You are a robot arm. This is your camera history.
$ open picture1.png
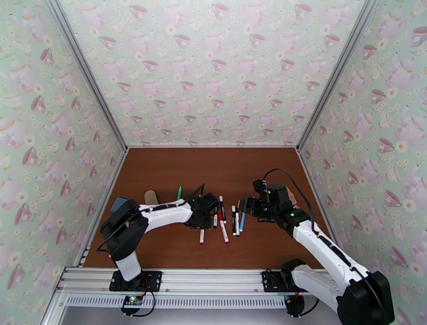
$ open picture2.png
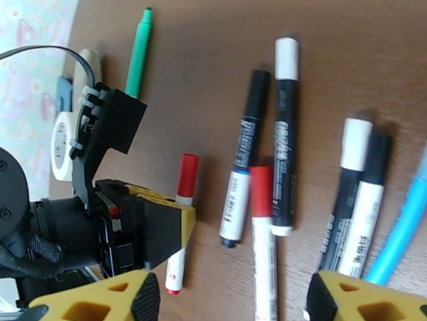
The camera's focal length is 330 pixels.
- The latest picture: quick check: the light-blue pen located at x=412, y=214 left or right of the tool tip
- The light-blue pen located at x=412, y=214 is positioned to the gripper's right.
